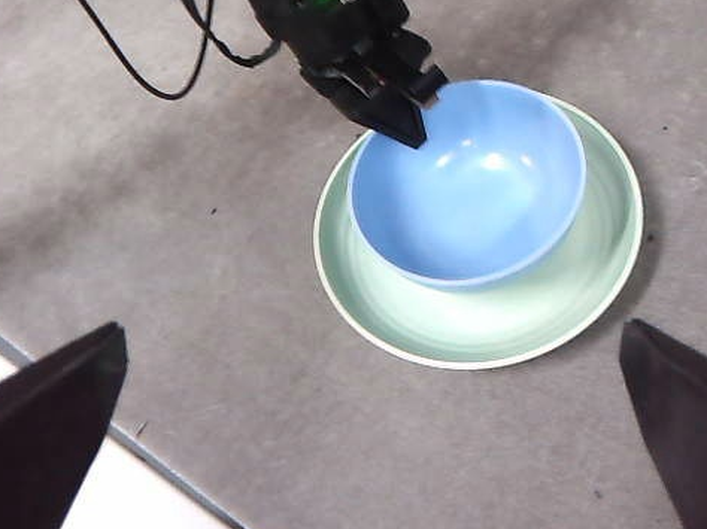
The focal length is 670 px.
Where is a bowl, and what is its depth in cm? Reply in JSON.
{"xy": [467, 184], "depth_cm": 44.1}
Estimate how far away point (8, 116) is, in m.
0.63
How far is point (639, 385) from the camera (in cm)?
11.4
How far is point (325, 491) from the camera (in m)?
0.37
